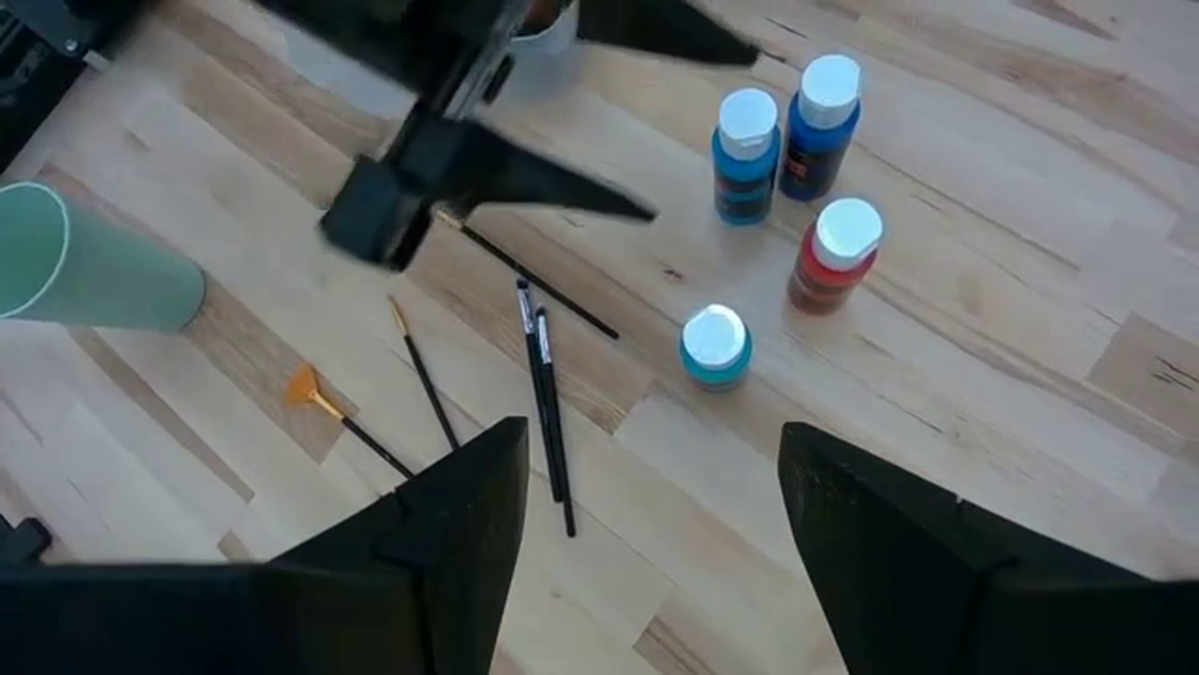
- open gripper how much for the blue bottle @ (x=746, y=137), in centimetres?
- Just about 3.1 cm.
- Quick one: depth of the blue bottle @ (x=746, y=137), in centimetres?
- Its depth is about 27.8 cm.
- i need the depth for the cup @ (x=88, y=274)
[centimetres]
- It's 35.8 cm away.
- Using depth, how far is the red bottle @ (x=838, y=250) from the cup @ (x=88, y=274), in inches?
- Roughly 16.5 in.
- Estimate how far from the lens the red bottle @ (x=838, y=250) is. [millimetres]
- It's roughly 260 mm from the lens.
